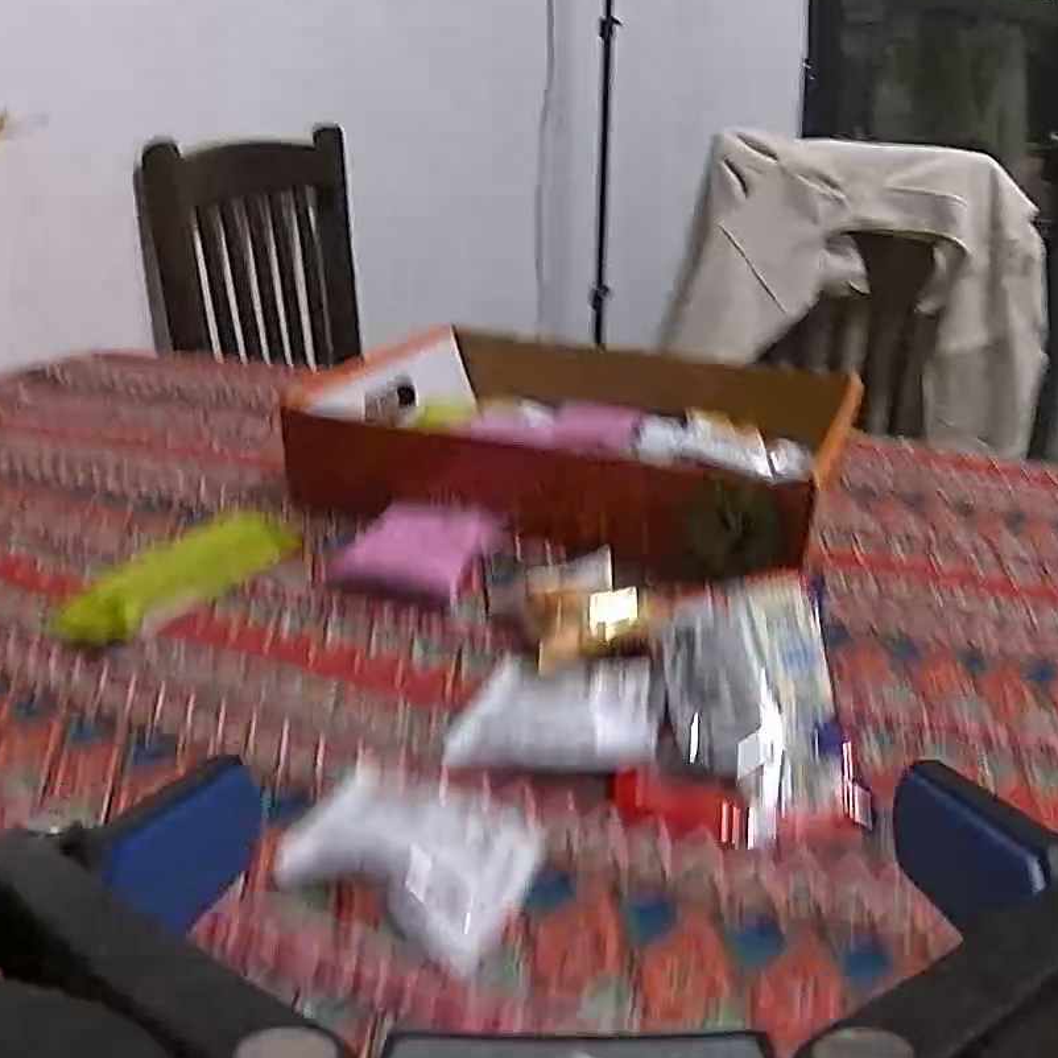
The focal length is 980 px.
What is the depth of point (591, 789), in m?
0.372
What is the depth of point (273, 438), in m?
0.733
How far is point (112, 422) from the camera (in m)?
0.764
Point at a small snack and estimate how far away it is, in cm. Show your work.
Pixel: (579, 716)
Edges: (461, 713), (658, 717)
Apparent span = √((658 - 461)² + (717 - 713)²) = 197 px
Real span ≈ 8.3 cm
Distance = focal length × real span / apparent span = 980 × 8.3 / 197 = 41.3 cm
